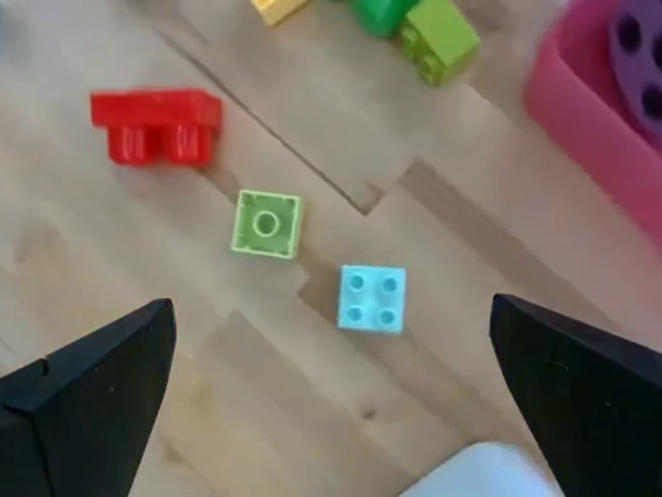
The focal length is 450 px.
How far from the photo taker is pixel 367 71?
24.5cm

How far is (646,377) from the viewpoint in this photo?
0.070 meters

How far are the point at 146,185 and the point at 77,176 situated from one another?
46 millimetres

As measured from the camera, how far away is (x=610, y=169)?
8.22 inches

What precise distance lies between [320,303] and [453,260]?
0.244 feet

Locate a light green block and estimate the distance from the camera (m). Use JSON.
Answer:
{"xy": [268, 222], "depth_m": 0.233}

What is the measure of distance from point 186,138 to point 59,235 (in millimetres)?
110

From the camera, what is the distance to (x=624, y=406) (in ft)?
0.238

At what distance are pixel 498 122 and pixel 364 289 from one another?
11.2 cm

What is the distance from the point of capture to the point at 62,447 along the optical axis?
0.061 meters

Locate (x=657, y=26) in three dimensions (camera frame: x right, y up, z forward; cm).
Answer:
(13.3, 9.0, 19.0)

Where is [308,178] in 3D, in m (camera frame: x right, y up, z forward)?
(-0.013, 0.039, 0.249)

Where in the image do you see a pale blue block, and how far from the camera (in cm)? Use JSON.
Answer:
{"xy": [371, 298], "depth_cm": 22.7}

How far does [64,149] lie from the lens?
10.40 inches

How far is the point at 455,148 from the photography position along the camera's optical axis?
24.1 cm

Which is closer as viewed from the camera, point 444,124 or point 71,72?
point 444,124

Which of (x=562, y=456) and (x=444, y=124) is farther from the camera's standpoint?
(x=444, y=124)

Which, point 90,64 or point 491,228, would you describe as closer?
point 491,228

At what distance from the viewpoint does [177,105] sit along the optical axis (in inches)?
8.78

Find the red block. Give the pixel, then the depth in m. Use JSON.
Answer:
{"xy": [155, 126], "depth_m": 0.228}
